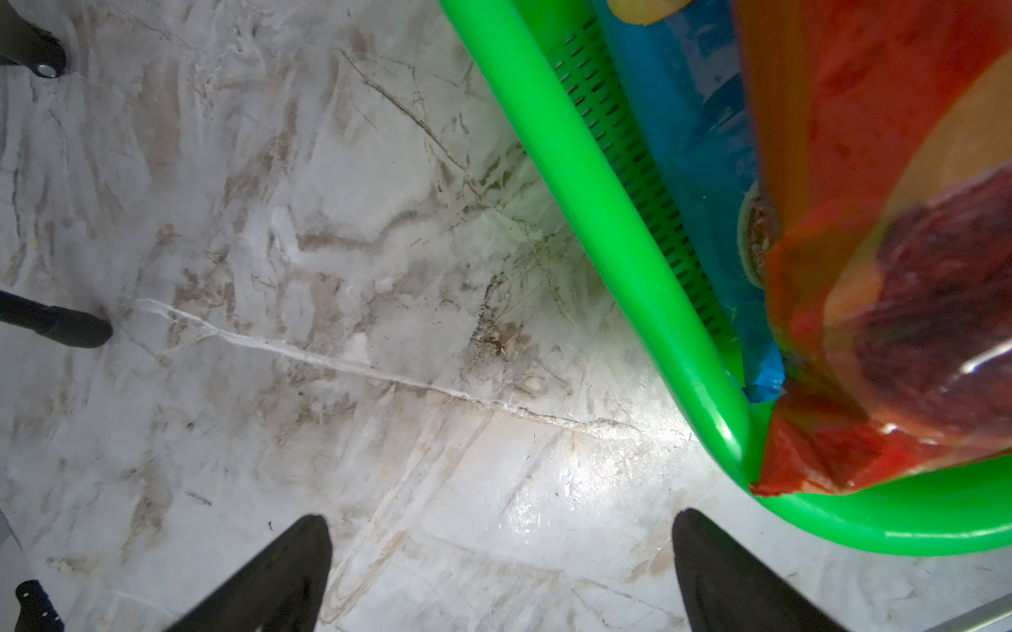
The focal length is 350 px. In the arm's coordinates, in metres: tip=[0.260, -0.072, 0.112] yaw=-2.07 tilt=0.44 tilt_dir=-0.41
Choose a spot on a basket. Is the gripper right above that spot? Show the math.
Basket: pixel (574, 150)
Where the gripper would land: (509, 417)
Gap right in the picture: about 0.019 m
Gap up in the picture: about 0.094 m
Picture right, in the arm's axes = (cos(yaw), sin(yaw)) = (cos(-2.07), sin(-2.07)) = (-0.479, -0.878)
Picture up, in the arm's axes = (-sin(yaw), cos(yaw)) = (0.878, -0.479)
Move = gap right * picture right + gap up * picture up = 0.019 * (-0.479, -0.878) + 0.094 * (0.878, -0.479) = (0.073, -0.062) m
Goal = tip + move = (0.260, -0.072) + (0.073, -0.062) = (0.333, -0.134) m
Distance to move = sqrt(0.073^2 + (-0.062)^2) = 0.096 m
Lined up (within 0.02 m)? 0.096 >= 0.02, so no
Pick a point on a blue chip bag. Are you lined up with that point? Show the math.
Blue chip bag: pixel (676, 58)
Where the gripper would land: (509, 417)
Gap right in the picture: about 0.058 m
Gap up in the picture: about 0.134 m
Picture right, in the arm's axes = (cos(yaw), sin(yaw)) = (cos(-2.07), sin(-2.07)) = (-0.479, -0.878)
Picture up, in the arm's axes = (-sin(yaw), cos(yaw)) = (0.878, -0.479)
Move = gap right * picture right + gap up * picture up = 0.058 * (-0.479, -0.878) + 0.134 * (0.878, -0.479) = (0.090, -0.115) m
Goal = tip + move = (0.260, -0.072) + (0.090, -0.115) = (0.350, -0.187) m
Distance to move = sqrt(0.090^2 + (-0.115)^2) = 0.146 m
Lined up (within 0.02 m)? 0.146 >= 0.02, so no
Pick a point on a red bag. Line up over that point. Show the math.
Red bag: pixel (880, 84)
Where the gripper would land: (509, 417)
Gap right in the picture: about 0.069 m
Gap up in the picture: about 0.092 m
Picture right, in the arm's axes = (cos(yaw), sin(yaw)) = (cos(-2.07), sin(-2.07)) = (-0.479, -0.878)
Picture up, in the arm's axes = (-sin(yaw), cos(yaw)) = (0.878, -0.479)
Move = gap right * picture right + gap up * picture up = 0.069 * (-0.479, -0.878) + 0.092 * (0.878, -0.479) = (0.048, -0.105) m
Goal = tip + move = (0.260, -0.072) + (0.048, -0.105) = (0.308, -0.177) m
Distance to move = sqrt(0.048^2 + (-0.105)^2) = 0.115 m
Lined up before moving (within 0.02 m)? 0.115 >= 0.02, so no
